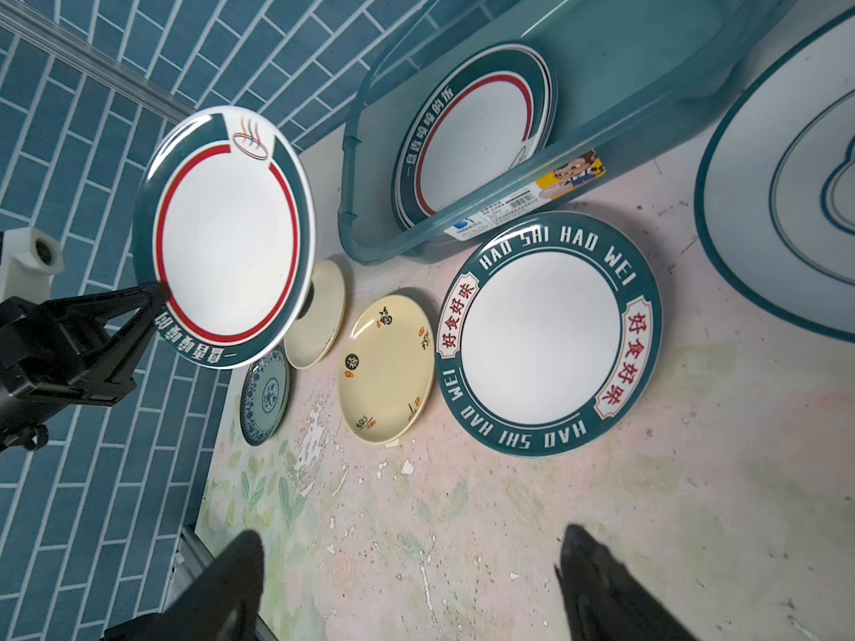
To slip past the plastic bin at 645,47 without contact, should the gripper travel along the left or right part of the frame?
Left.
From the camera's own point of view, is the plastic bin at 645,47 toward its left or right?
Right.
